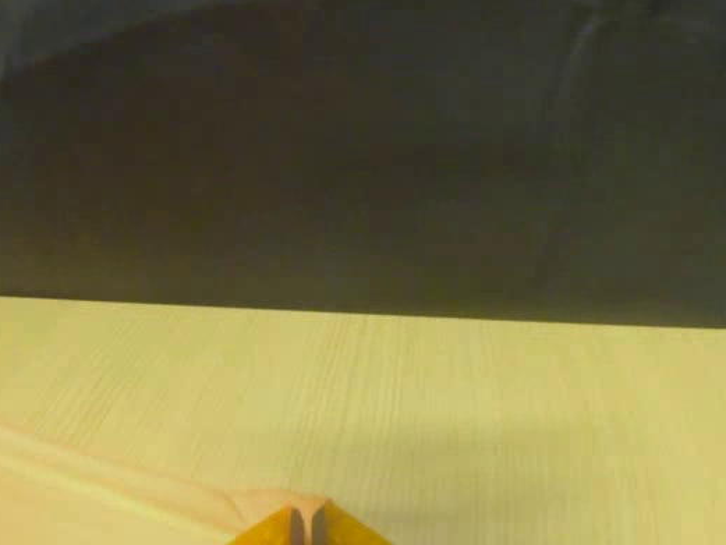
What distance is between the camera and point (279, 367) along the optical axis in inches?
8.21

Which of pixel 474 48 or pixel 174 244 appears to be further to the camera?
pixel 174 244

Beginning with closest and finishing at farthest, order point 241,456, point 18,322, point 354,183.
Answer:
point 241,456 → point 354,183 → point 18,322

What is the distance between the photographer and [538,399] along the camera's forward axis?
7.25 inches

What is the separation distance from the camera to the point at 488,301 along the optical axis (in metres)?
0.243

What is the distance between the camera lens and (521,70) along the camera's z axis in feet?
0.582

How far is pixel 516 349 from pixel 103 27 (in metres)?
0.295

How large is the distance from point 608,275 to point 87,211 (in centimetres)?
31.0

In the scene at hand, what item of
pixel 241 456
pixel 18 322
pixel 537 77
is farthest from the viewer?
pixel 18 322

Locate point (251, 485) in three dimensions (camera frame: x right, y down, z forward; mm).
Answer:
(-40, 90, 145)

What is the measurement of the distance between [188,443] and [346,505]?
0.239ft

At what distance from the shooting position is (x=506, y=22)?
16.6 centimetres

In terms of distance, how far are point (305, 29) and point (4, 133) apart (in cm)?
21.1

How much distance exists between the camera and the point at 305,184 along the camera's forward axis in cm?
21.9

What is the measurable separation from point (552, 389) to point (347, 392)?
0.096 meters

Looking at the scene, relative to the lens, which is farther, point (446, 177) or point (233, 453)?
point (446, 177)

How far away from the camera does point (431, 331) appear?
0.764 ft

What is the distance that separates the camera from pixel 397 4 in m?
0.168

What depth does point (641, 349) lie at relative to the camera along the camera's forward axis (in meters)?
0.213

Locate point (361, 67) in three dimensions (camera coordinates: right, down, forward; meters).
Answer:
(0.002, -0.107, 0.187)

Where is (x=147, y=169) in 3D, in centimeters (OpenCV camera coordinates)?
(-11.7, -6.8, 22.2)

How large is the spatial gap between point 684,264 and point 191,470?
280mm

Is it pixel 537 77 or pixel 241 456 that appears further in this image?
pixel 537 77
